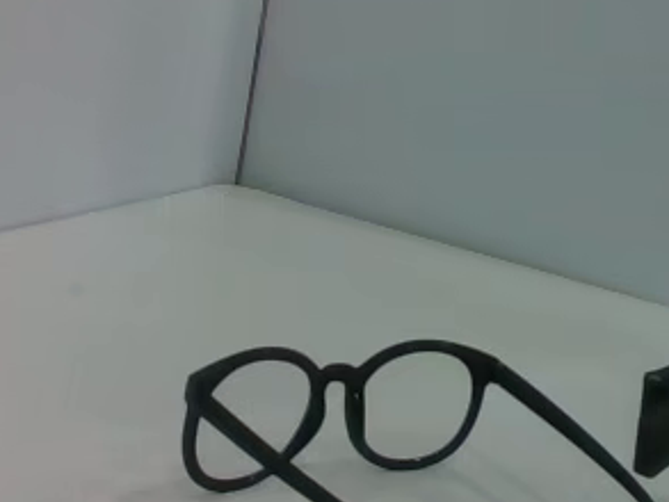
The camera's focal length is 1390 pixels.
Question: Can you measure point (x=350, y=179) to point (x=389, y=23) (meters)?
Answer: 0.110

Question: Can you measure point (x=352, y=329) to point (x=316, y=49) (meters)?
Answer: 0.310

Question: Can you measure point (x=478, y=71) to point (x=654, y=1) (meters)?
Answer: 0.125

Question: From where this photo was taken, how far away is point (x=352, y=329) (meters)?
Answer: 0.731

